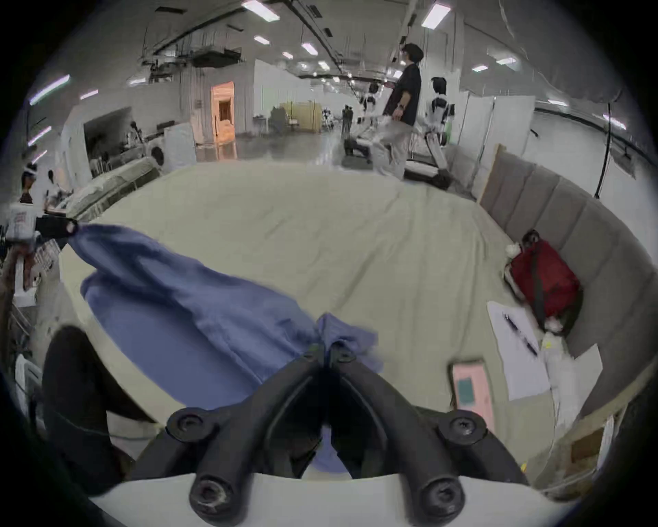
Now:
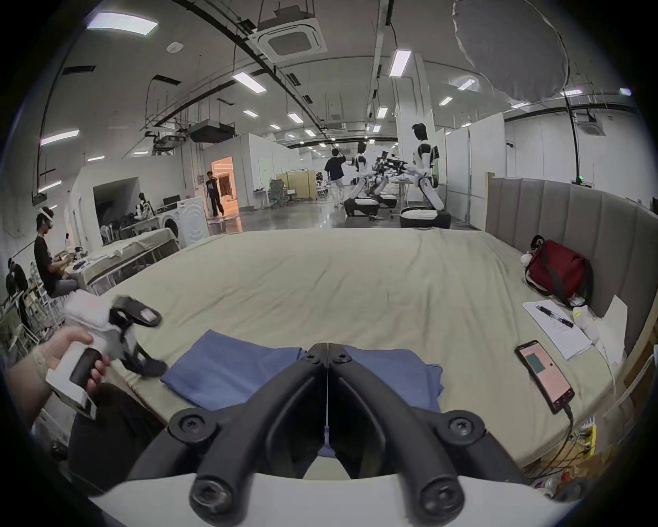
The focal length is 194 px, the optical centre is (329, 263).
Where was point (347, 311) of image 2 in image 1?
[268, 260]
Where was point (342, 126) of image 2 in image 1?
[360, 64]
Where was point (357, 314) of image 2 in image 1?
[277, 265]
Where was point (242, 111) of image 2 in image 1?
[252, 38]
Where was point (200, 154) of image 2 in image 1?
[200, 79]
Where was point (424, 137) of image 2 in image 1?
[442, 91]
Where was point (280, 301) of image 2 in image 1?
[212, 239]
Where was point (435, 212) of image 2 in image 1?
[436, 170]
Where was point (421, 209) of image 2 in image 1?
[422, 162]
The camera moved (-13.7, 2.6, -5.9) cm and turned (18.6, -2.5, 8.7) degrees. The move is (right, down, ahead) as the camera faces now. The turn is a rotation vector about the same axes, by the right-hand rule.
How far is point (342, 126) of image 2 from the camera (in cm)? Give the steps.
In image 1: (360, 64)
Lens distortion: too large to triangulate
Depth ≈ 699.6 cm
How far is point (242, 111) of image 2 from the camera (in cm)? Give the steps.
In image 1: (252, 38)
Lens distortion: too large to triangulate
Depth ≈ 614.6 cm
